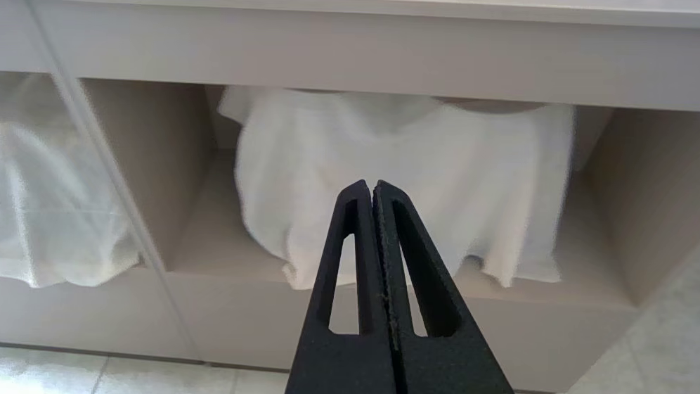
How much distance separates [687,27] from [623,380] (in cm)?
95.4

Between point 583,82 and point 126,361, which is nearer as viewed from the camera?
point 583,82

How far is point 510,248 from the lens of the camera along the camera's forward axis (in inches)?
29.54

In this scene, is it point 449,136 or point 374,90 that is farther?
point 449,136

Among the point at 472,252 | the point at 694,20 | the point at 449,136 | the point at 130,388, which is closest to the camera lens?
the point at 694,20

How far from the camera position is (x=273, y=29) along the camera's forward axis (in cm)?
45.8

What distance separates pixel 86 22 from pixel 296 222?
0.422 m

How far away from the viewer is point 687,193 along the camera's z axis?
682mm

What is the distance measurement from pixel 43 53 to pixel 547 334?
2.926 ft

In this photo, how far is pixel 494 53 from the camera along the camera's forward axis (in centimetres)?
46.4

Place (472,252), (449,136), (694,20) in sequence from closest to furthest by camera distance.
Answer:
(694,20)
(449,136)
(472,252)

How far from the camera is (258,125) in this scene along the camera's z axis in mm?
671

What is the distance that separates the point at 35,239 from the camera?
78.2 centimetres

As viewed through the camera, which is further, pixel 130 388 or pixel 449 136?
pixel 130 388

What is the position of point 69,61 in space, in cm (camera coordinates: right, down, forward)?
(-31.2, -15.0, 50.7)

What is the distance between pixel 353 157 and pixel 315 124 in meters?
0.076

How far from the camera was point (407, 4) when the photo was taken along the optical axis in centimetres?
43.1

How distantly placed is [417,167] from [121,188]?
1.411 ft

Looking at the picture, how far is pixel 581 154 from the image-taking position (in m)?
0.973

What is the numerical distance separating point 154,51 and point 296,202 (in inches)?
13.21

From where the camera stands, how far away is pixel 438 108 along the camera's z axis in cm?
64.2

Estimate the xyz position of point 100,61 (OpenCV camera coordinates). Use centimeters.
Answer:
(-27.3, -14.8, 50.2)

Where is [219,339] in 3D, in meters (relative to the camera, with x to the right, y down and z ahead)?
(-0.280, 0.306, 0.967)
